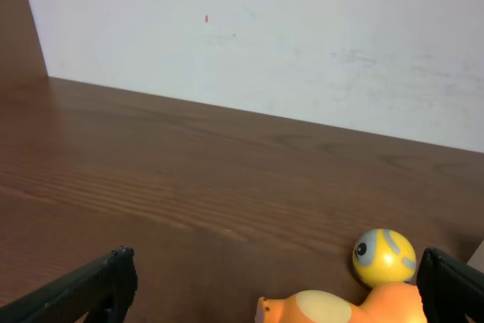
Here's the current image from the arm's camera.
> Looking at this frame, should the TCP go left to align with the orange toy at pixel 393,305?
No.
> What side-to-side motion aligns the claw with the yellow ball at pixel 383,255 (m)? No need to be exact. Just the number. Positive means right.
0.10
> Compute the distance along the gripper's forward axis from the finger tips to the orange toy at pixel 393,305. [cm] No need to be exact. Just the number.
8
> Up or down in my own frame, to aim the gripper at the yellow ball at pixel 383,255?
down
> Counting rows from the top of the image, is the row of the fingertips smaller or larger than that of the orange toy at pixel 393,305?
Smaller.
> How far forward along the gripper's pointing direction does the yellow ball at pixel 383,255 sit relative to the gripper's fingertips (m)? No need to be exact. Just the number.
0.13
